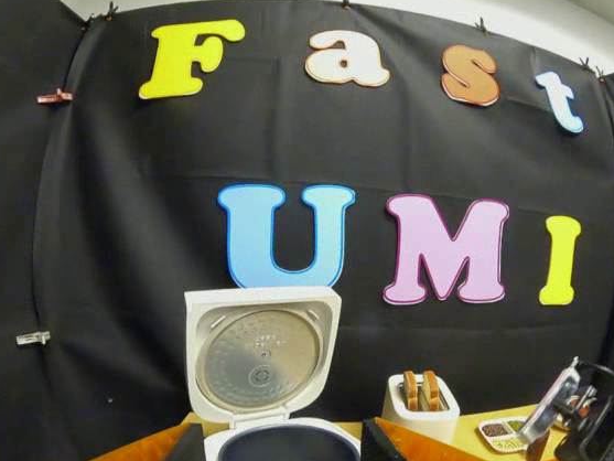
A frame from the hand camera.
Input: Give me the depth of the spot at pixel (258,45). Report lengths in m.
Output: About 0.876 metres
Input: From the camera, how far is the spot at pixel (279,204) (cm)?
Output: About 84.1 centimetres
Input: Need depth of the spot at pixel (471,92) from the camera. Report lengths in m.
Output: About 0.896 metres
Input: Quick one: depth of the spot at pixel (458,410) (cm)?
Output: About 51.5 centimetres
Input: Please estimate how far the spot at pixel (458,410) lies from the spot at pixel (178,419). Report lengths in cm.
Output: About 71.4 centimetres
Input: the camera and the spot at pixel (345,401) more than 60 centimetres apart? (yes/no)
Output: Yes
